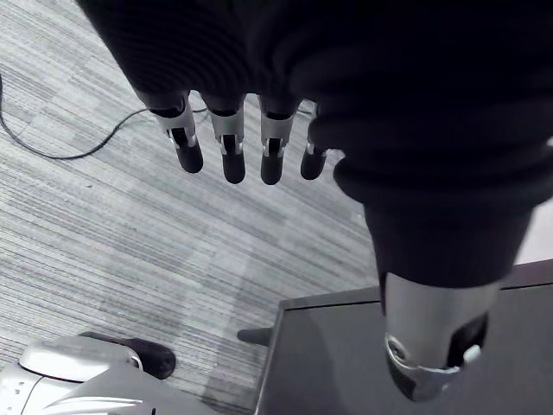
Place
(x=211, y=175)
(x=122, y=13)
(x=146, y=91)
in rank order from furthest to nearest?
1. (x=211, y=175)
2. (x=146, y=91)
3. (x=122, y=13)

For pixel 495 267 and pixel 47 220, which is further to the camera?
pixel 47 220

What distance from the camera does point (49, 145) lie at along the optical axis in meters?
0.559

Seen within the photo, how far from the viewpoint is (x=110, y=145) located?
61.0 cm

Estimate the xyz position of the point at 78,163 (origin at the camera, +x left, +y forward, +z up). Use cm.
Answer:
(45.0, 57.2, 10.9)

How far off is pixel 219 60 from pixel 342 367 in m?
0.306

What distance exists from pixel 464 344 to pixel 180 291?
23.66 inches

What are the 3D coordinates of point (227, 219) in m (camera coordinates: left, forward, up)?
(0.147, 0.684, -0.014)

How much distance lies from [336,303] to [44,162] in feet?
2.128

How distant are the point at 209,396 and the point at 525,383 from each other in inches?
23.03

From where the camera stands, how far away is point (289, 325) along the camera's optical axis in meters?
0.413

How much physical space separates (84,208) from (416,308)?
666 mm

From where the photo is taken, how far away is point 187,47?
66 millimetres

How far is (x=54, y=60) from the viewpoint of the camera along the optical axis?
1.983 ft

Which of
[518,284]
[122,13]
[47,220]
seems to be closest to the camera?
[122,13]

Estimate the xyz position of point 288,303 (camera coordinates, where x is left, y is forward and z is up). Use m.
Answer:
(-0.008, 0.427, -0.148)

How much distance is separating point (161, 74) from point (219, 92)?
0.055ft

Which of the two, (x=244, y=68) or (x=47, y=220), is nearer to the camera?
(x=244, y=68)

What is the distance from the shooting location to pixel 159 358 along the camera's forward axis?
0.516 meters

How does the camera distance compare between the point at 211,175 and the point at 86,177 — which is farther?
the point at 211,175

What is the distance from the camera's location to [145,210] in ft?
1.983

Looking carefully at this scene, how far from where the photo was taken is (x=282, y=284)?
702mm

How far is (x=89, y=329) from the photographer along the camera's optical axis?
50.6 cm
